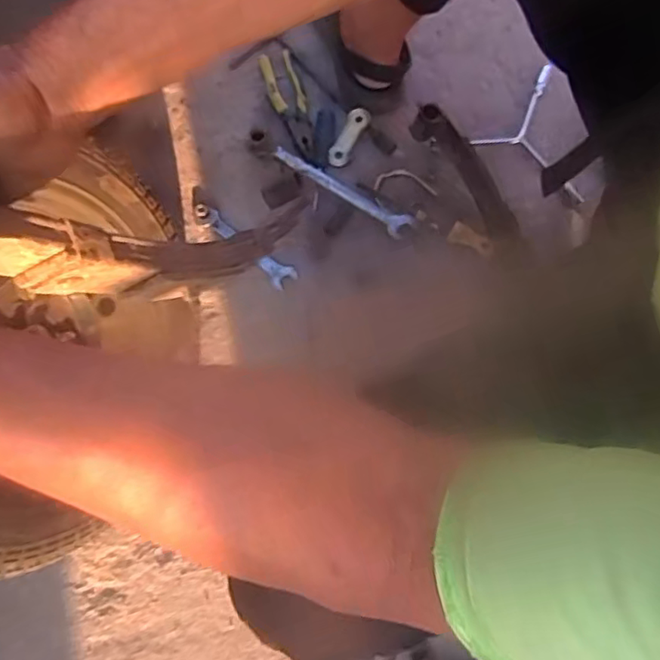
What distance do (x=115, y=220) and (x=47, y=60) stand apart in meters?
0.40

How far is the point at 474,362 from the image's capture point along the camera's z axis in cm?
55.6

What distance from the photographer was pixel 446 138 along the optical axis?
867 mm

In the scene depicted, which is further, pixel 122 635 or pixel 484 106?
pixel 484 106

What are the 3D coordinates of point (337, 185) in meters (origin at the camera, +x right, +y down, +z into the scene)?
(0.011, -0.208, 0.871)

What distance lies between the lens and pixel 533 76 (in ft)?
3.25

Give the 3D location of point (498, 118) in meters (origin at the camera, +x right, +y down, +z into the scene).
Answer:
(0.258, -0.324, 0.930)

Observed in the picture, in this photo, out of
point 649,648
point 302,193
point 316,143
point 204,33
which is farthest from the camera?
point 316,143

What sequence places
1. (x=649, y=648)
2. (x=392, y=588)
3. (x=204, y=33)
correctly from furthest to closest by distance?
(x=204, y=33) > (x=392, y=588) > (x=649, y=648)

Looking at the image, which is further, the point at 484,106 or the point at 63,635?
the point at 484,106

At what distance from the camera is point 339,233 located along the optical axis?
86.5 cm

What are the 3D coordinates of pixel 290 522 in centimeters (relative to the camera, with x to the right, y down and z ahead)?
(-1.5, 7.3, 22.9)

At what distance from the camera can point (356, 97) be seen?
908 mm

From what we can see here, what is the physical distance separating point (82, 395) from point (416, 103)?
2.648 ft

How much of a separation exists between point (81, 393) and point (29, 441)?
0.02 m

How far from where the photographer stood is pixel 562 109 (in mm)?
919

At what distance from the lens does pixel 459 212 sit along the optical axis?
0.85 m

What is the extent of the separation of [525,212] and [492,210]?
49 millimetres

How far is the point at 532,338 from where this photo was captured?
0.55 metres

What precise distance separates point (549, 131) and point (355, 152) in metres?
0.29

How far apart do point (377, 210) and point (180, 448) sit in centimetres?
69.2

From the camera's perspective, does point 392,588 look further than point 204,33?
No

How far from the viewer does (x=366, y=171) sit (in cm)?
89.6
